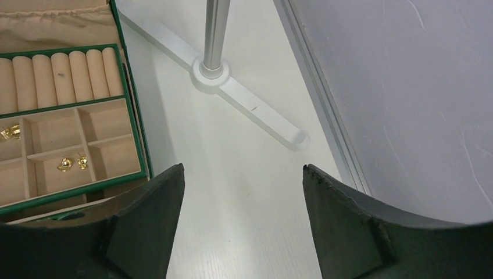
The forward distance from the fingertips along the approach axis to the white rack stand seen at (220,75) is 233 mm.
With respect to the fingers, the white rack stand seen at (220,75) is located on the left.
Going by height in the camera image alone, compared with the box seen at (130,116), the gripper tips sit lower.
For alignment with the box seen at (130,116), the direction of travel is left.
